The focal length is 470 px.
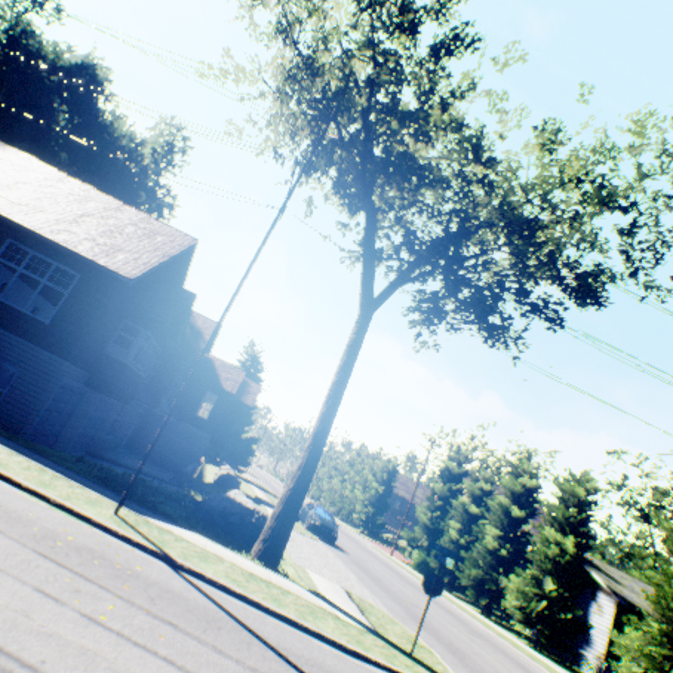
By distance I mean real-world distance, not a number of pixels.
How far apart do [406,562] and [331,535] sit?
921 inches

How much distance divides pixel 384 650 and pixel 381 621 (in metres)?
3.00

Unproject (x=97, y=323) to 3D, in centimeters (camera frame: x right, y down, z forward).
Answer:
(-865, -46, 1621)

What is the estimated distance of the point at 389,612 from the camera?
52.4 ft

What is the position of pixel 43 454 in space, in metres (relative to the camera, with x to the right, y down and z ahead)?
(-8.15, 3.27, 12.47)

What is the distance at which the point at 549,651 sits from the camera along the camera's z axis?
105ft

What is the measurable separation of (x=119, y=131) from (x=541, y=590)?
1755 inches

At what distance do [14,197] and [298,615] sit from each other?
690 inches

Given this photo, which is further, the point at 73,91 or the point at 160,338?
the point at 73,91

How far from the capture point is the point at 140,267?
1710 cm

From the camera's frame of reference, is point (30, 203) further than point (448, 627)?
No

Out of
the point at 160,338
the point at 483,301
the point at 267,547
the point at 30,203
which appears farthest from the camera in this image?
the point at 160,338

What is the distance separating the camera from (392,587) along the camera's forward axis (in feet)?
75.6

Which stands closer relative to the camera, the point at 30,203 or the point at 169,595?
the point at 169,595

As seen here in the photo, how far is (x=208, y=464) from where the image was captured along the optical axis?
155 ft

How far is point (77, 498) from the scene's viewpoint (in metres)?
9.54

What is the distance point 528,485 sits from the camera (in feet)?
120

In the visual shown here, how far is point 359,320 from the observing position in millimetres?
15945

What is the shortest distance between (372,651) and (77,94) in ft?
147

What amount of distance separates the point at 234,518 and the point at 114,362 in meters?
8.10

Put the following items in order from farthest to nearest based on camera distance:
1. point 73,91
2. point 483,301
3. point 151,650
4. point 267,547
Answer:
1. point 73,91
2. point 483,301
3. point 267,547
4. point 151,650

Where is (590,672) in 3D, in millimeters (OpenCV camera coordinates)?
(15014, 20117, 31202)

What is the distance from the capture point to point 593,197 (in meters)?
19.2
